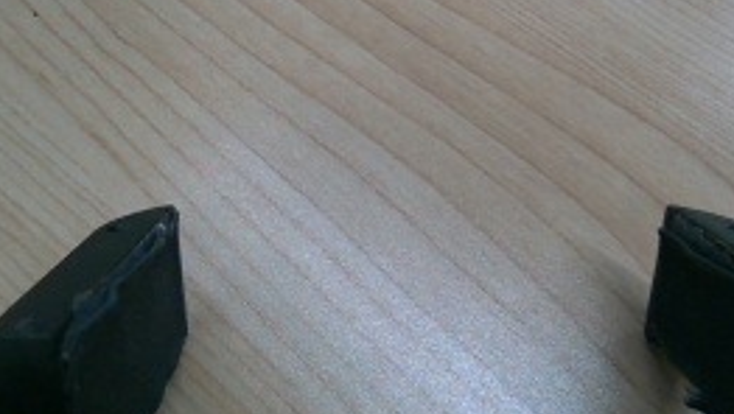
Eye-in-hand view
Does the gap between the lens and pixel (144, 76) exceed 70 mm? Return a boolean. True
At what distance from the camera does pixel (707, 328) appear (millimetres)? Use a full sentence. From the viewpoint of this photo, pixel (707, 328) is 72 mm away.
Taking depth into account, what's the distance between pixel (374, 149) and pixel (242, 367) (millimetres)? Use a full sentence. The estimated distance from pixel (242, 367) to pixel (374, 149) is 48 mm.
Please identify which of pixel (37, 102) and pixel (242, 367) is nearest the camera. Use a full sentence. In the depth comparison of pixel (37, 102) and pixel (242, 367), the closer one is pixel (242, 367).
Tell which is farther away: pixel (452, 227) or pixel (345, 1). Use a full sentence. Looking at pixel (452, 227) and pixel (345, 1), the one further back is pixel (345, 1).
